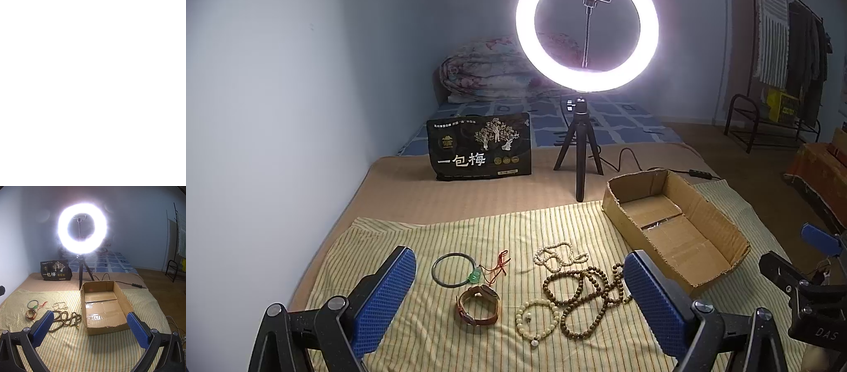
the empty cardboard box located at <107, 327> distance from lens (centimetres):
21.9
the spot at pixel <136, 330> distance from lens (centimetres):
7.3
the spot at pixel <90, 358> distance from lens (centimetres):
17.9
